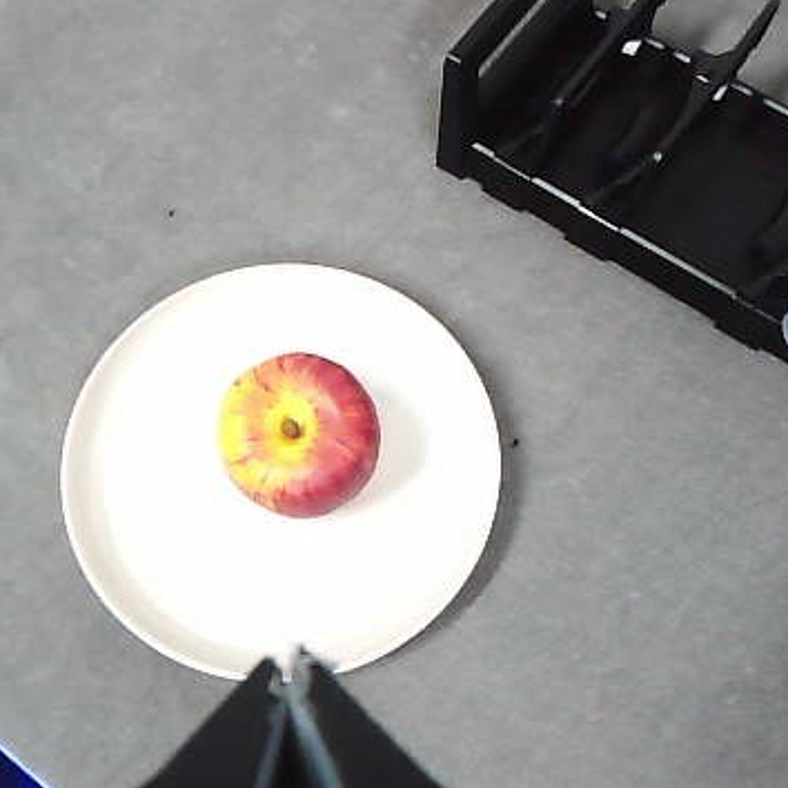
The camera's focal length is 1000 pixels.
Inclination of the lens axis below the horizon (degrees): 67
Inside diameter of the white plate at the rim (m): 0.184
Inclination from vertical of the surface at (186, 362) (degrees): 72
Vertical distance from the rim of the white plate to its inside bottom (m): 0.014
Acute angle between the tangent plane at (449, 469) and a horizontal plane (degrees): 23
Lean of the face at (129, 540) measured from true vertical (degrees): 74
